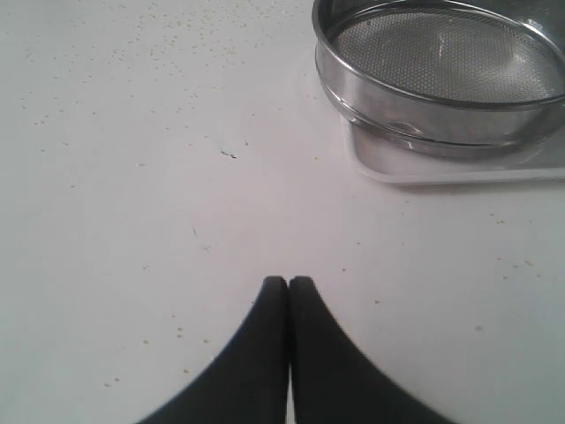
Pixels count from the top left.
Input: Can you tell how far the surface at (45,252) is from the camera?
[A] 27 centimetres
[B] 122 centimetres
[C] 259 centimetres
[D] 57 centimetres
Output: A
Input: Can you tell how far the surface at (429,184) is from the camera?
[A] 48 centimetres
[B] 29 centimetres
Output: B
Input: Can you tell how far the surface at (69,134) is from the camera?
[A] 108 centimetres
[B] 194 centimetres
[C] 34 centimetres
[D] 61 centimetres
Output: C
